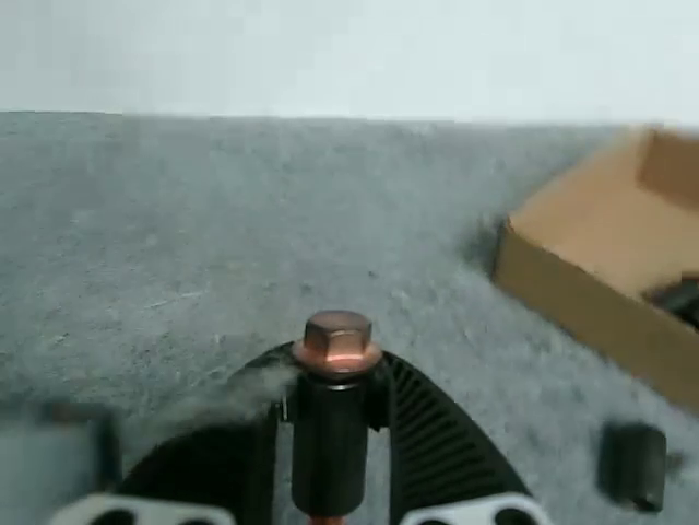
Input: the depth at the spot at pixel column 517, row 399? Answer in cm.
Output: 24.9
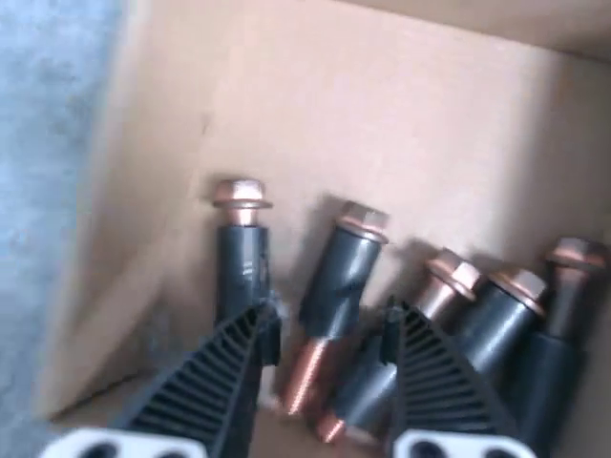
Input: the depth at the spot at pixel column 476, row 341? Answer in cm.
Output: 13.3
